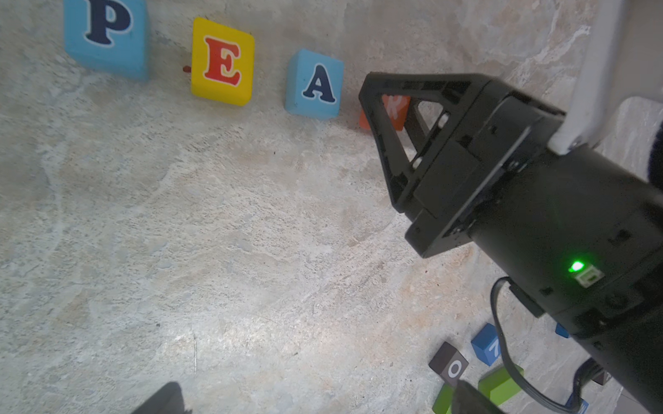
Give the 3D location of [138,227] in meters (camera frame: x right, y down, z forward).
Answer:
(-0.104, 0.010, 0.147)

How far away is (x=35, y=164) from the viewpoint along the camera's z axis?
0.410ft

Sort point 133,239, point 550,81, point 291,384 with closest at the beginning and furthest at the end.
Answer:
point 133,239 < point 291,384 < point 550,81

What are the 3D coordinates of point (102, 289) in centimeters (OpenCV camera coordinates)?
(-12.3, 4.1, 14.3)

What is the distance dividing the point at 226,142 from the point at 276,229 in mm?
58

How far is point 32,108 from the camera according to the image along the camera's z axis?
0.403 feet

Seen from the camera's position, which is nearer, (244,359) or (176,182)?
(176,182)

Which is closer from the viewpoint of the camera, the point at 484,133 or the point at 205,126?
the point at 484,133

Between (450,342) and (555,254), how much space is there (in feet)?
0.637

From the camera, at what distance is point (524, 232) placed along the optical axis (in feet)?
0.424

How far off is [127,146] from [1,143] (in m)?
0.047

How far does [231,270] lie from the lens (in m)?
0.172

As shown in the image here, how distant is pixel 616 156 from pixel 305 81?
1.379ft

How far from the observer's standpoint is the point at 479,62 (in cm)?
24.0

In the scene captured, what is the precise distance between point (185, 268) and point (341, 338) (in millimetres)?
128

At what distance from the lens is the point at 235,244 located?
17.1cm

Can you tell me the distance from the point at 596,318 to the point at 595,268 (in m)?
0.021

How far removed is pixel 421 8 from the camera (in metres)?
0.208

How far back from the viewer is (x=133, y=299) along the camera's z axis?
150 millimetres

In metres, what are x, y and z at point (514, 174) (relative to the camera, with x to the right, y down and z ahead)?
(0.081, -0.013, 0.131)

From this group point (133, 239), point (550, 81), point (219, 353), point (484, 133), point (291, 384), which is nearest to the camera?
point (484, 133)

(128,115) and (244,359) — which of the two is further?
(244,359)

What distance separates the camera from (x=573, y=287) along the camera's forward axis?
118mm
